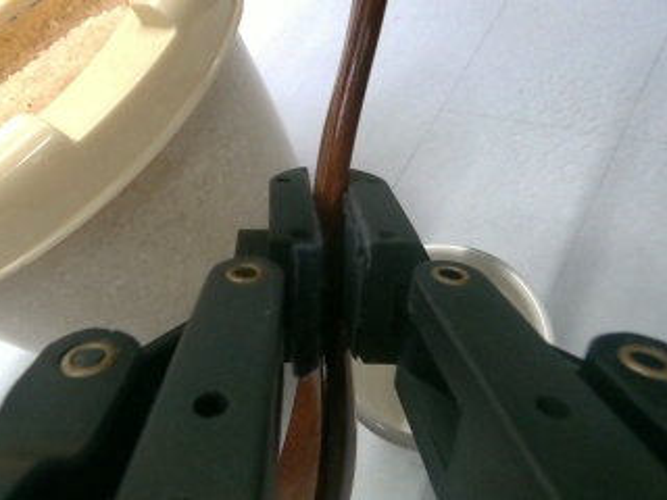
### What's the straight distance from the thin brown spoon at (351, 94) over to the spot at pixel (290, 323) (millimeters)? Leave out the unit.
49

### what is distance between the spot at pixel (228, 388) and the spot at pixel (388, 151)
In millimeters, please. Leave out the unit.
232

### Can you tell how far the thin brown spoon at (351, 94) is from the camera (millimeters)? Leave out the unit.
96

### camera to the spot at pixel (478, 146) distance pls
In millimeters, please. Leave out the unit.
253

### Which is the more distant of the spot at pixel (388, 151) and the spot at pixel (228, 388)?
spot at pixel (388, 151)

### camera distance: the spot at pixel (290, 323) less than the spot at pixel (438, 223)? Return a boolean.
true

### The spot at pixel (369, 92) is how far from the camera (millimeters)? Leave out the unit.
303

